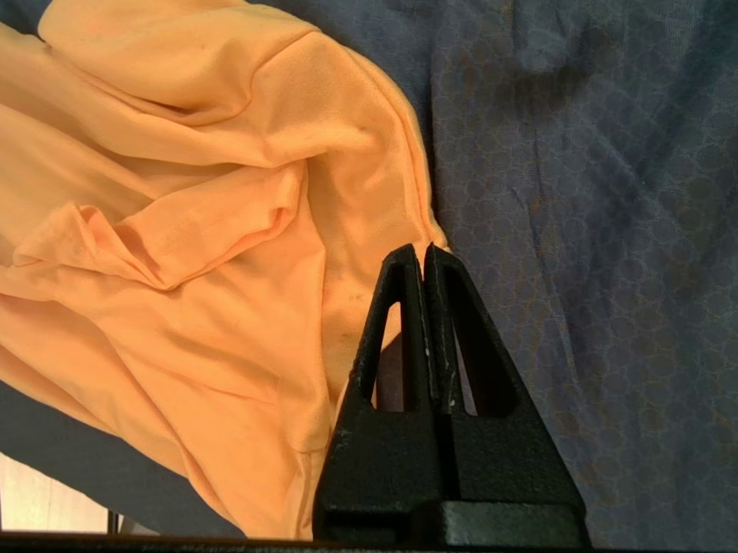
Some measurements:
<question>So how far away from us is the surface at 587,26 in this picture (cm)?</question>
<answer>17.0</answer>
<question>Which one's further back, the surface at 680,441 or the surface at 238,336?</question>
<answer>surface at 238,336</answer>
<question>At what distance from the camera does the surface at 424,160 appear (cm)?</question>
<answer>18.4</answer>
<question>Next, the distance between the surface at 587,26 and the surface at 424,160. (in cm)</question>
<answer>7.3</answer>
